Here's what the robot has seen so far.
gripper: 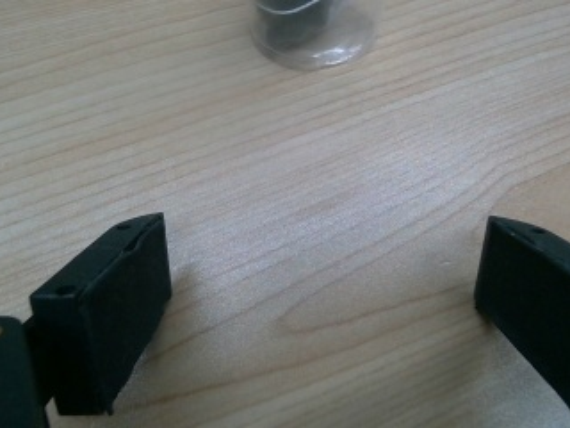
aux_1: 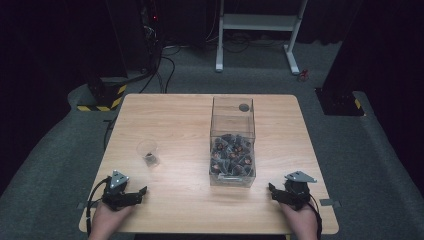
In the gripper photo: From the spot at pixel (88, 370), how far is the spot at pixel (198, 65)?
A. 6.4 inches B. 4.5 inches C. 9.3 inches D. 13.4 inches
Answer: B.
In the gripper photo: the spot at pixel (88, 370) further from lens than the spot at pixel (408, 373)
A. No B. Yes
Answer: A.
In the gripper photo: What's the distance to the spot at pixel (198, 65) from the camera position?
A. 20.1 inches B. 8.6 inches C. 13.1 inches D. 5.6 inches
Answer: D.
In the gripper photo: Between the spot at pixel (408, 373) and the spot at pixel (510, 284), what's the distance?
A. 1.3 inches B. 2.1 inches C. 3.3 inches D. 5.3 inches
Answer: A.
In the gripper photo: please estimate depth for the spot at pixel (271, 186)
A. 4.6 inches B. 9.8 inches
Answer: A.
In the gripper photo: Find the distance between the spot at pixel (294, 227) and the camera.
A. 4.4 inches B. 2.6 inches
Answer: A.
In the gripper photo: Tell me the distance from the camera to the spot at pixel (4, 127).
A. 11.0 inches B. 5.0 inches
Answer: B.
